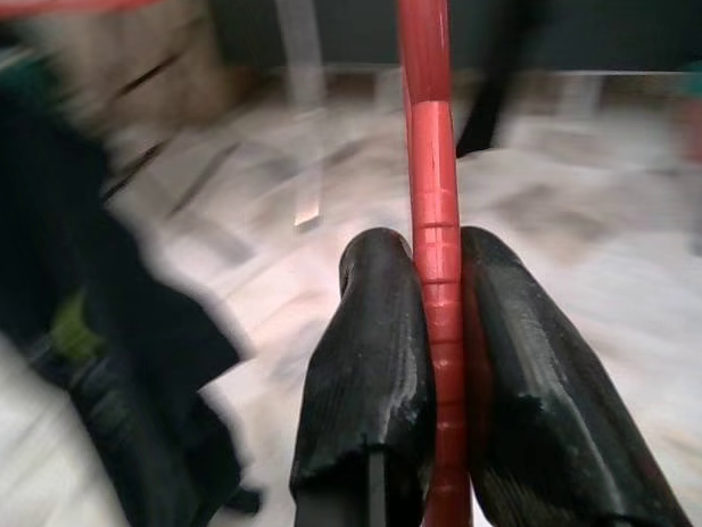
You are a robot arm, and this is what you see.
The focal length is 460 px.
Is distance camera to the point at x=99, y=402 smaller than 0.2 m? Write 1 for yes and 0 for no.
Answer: 0
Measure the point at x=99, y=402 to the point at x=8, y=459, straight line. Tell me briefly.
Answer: About 0.679 m, straight-line.
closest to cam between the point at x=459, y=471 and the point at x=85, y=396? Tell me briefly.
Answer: Should be the point at x=459, y=471.
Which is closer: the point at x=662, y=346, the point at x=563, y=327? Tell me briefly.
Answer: the point at x=563, y=327
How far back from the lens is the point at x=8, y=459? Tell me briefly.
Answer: 0.886 m, roughly.
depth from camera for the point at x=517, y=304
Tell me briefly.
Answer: 0.064 m from the camera.
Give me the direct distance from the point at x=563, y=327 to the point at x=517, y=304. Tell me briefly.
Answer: About 0.007 m, straight-line.
